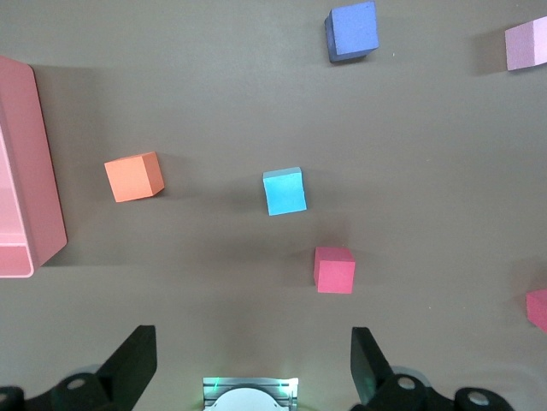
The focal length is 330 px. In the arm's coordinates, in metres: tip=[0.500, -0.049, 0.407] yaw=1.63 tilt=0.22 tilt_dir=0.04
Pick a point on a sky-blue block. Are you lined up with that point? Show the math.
Sky-blue block: pixel (284, 186)
Where the gripper would land: (269, 180)
Gap right in the picture ≈ 0.021 m
Gap up in the picture ≈ -0.009 m
Picture right, in the arm's axes = (cos(yaw), sin(yaw)) = (cos(1.63), sin(1.63)) = (-0.059, 0.998)
Picture up, in the arm's axes = (-sin(yaw), cos(yaw)) = (-0.998, -0.059)
Move = gap right × picture right + gap up × picture up = 0.021 × (-0.059, 0.998) + (-0.009) × (-0.998, -0.059) = (0.008, 0.021) m
Goal = tip + move = (0.500, -0.049) + (0.008, 0.021) = (0.508, -0.028) m
Distance to move = √(0.008² + 0.021²) = 0.022 m
Lined up (within 0.02 m)? 0.022 ≥ 0.02, so no
